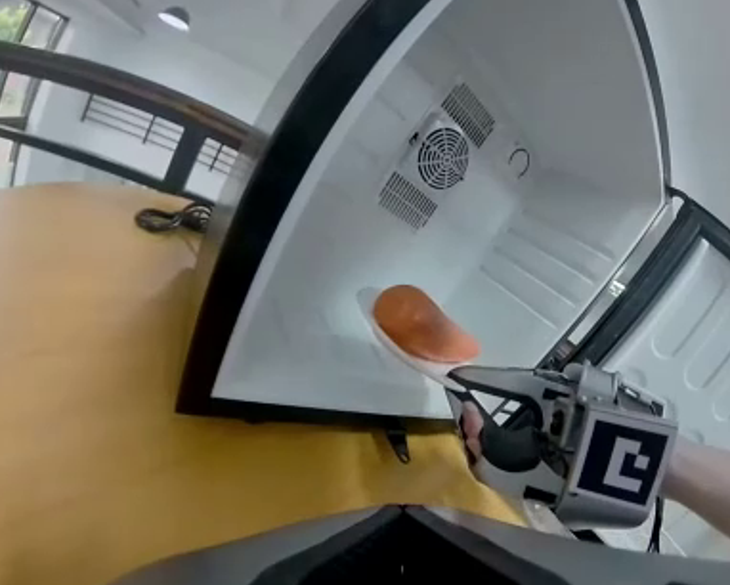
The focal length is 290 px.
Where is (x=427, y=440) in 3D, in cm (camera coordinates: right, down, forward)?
(8.1, 19.4, 33.9)

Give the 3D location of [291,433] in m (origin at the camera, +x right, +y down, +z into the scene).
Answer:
(-0.071, 0.126, 0.241)

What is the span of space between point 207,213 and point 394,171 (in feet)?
1.366

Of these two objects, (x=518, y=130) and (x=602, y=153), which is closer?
(x=602, y=153)

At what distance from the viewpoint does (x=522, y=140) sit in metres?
0.412

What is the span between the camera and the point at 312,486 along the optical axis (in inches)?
7.84

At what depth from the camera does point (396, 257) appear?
0.440m

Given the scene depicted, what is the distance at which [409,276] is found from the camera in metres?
0.466

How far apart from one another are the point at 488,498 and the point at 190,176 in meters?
0.964

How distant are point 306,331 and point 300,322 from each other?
1.8 centimetres

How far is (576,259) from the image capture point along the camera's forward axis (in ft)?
1.173

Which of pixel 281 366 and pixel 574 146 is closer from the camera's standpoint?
pixel 281 366

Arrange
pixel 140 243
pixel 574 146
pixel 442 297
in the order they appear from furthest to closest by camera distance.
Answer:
pixel 442 297
pixel 140 243
pixel 574 146

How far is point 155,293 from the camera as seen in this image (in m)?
0.315

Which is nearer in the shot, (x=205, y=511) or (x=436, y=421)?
(x=205, y=511)

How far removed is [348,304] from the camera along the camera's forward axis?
0.436m

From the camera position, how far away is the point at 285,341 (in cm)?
26.9

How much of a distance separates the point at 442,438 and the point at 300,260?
0.312 m

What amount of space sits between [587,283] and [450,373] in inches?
10.33

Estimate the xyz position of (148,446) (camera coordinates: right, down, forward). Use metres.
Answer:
(-0.156, 0.097, 0.160)

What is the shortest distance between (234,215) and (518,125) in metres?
0.445

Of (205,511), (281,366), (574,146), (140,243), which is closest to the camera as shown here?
(205,511)

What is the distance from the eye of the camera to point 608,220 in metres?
0.336
